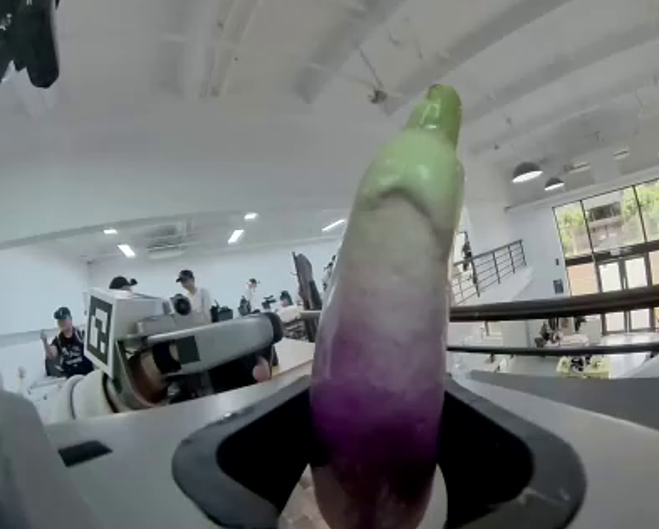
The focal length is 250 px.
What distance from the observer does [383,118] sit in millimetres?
3361

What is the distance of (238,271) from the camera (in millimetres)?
5921

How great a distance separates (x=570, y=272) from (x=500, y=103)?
15.775 feet

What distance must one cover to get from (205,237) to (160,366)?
249.74 inches

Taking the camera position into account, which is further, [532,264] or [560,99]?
[532,264]

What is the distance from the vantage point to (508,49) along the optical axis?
1999mm

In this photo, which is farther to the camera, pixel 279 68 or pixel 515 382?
pixel 279 68

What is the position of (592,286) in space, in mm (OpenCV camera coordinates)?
(6428, 618, 4208)

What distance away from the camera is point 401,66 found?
243.8 cm

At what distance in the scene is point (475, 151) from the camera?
14.245 feet

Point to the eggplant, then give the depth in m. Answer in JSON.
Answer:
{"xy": [384, 338], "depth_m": 0.064}

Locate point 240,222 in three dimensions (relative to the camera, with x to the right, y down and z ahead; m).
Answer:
(-2.068, -0.952, 5.798)

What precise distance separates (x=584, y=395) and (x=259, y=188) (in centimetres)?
275.7

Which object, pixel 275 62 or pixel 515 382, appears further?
pixel 275 62

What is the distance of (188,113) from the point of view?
210.8cm

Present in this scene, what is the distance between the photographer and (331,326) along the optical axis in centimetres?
7.1

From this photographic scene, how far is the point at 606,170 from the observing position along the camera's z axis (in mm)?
3418

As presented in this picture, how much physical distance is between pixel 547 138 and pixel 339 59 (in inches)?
179.42
